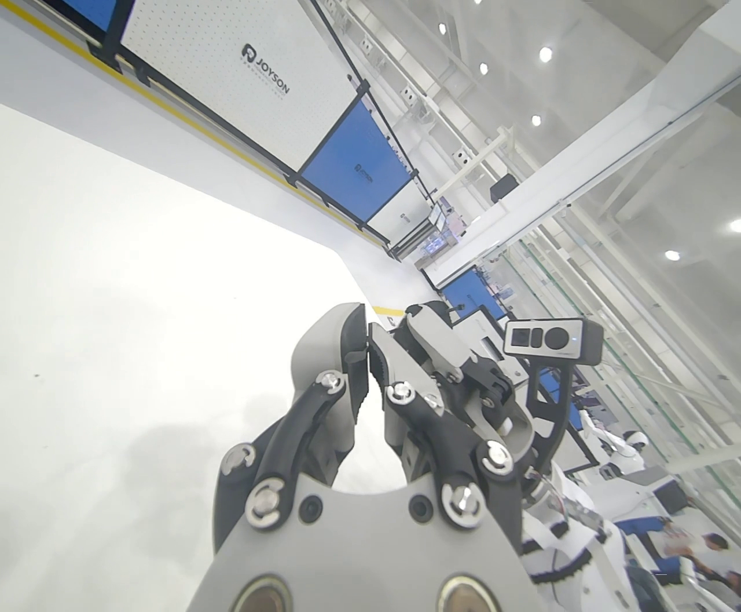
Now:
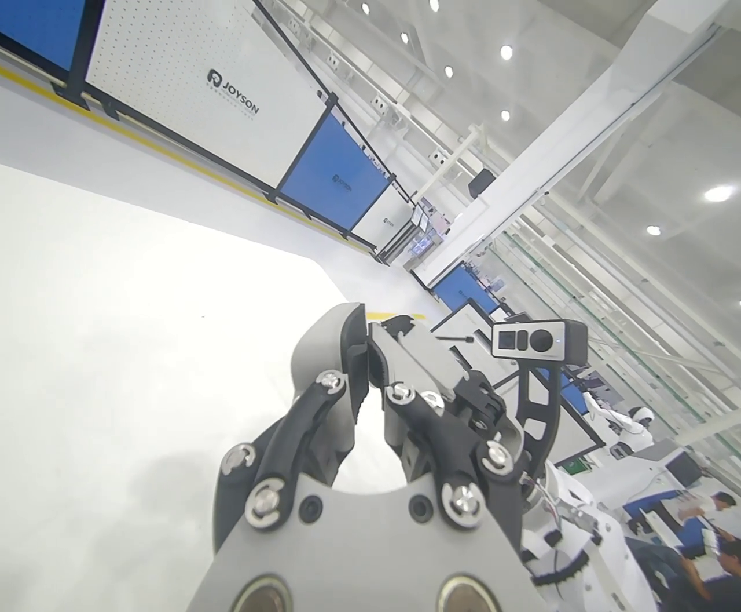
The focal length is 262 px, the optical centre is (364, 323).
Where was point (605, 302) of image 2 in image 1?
[613, 322]
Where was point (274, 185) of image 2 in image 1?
[296, 169]
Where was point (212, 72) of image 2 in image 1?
[247, 46]
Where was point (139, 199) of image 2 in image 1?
[163, 169]
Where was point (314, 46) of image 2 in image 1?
[349, 28]
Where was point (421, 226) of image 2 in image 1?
[438, 225]
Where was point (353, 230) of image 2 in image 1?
[369, 223]
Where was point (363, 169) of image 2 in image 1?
[386, 161]
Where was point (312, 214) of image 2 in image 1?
[330, 202]
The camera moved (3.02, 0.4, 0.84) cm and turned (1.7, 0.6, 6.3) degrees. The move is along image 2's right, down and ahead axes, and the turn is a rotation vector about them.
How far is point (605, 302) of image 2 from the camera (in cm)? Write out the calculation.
In image 1: (613, 322)
Lens distortion: small
With the camera's turn undone = (613, 322) rotated by (-1.7, -0.6, -6.3) degrees = (606, 303)
Disparity in x = 606 - 605 = 1 px, too small to triangulate
Depth ≈ 430.5 cm
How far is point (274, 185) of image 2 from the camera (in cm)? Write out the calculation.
In image 1: (296, 169)
Lens distortion: small
With the camera's turn undone = (296, 169) rotated by (-1.7, -0.6, -6.3) degrees = (278, 187)
Disparity in x = 278 - 274 = 4 px, too small to triangulate
Depth ≈ 223.9 cm
